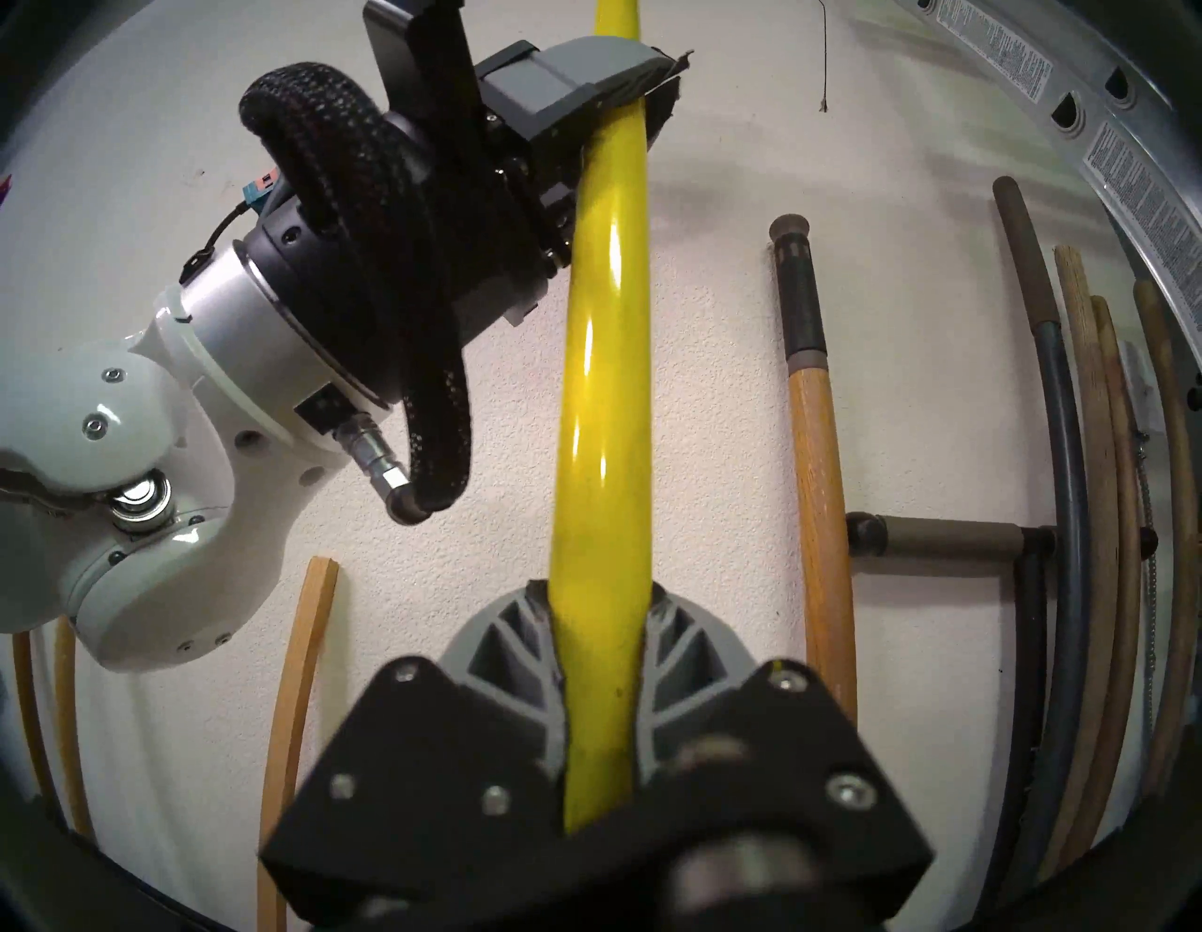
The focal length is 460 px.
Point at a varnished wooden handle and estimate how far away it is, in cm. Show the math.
Pixel: (815, 445)
Edges: (801, 547), (847, 544)
Size in the image = sqrt((847 - 801)**2 + (547 - 544)**2) = 46 px
Real size ~ 3.3 cm
Depth = focal length * real size / size in the image = 460 * 3.3 / 46 = 33.0 cm
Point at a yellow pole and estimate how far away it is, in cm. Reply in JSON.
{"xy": [598, 584], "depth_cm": 10.5}
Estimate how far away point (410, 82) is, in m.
0.105
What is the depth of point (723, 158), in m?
0.507
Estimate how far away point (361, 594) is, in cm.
38.5
